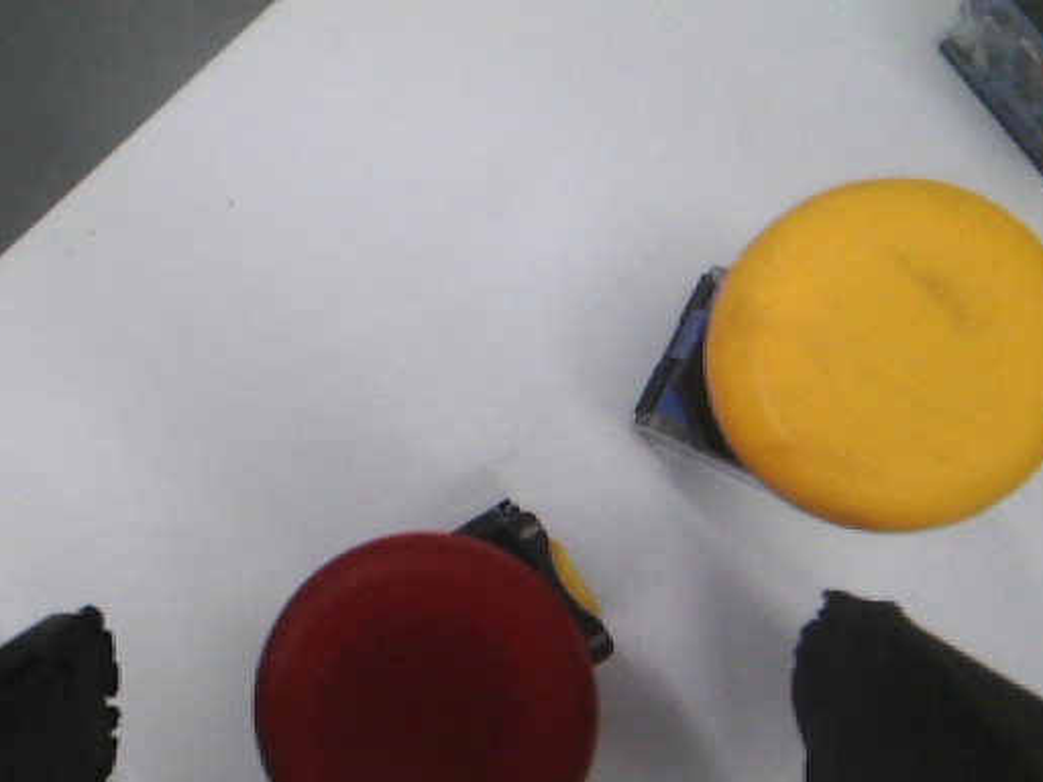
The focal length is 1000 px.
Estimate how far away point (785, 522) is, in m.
0.18
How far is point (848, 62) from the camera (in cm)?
18.1
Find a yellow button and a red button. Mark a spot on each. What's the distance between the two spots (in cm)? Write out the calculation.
Yellow button: pixel (895, 326), depth ≈ 10.6 cm
Red button: pixel (428, 703), depth ≈ 10.8 cm
Gap in the image plane ≈ 6.4 cm
Depth gap = 10.8 - 10.6 = 0.2 cm
Straight-line distance = √(gap in the image plane² + depth gap²) = √(6.4² + 0.2²) = 6.4 cm
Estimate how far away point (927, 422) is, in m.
0.11
